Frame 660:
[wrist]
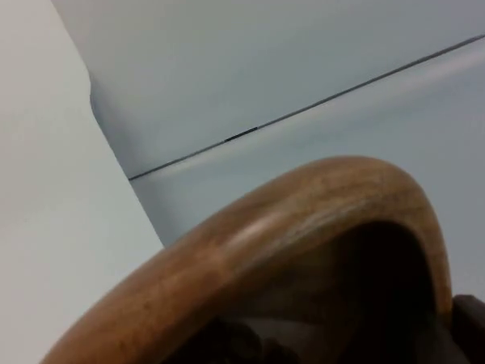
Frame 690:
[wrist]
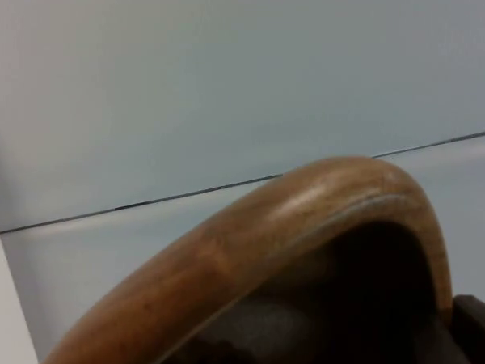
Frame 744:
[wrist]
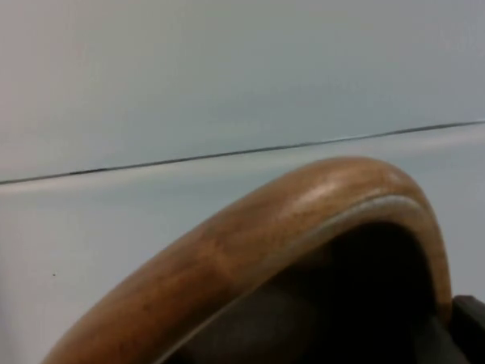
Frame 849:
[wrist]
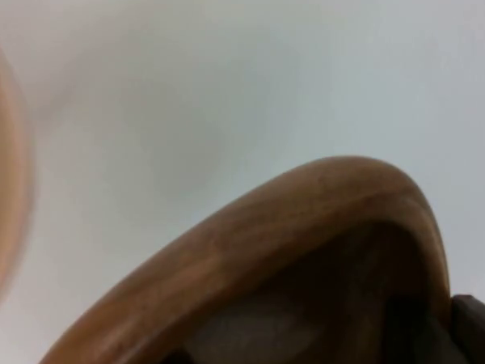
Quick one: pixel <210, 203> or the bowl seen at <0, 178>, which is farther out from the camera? pixel <210, 203>
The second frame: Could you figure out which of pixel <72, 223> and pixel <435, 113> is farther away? pixel <72, 223>
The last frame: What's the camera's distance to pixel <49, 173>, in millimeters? approximately 286 mm
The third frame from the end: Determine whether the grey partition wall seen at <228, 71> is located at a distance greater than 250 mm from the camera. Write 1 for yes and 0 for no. 1
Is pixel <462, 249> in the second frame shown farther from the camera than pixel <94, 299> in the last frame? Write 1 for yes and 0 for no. 1
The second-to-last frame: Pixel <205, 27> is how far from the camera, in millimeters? approximately 489 mm
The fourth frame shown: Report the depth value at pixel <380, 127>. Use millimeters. approximately 374 mm
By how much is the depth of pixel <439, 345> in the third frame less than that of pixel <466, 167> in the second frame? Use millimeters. 362 mm
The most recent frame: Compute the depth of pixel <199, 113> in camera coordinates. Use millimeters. approximately 324 mm
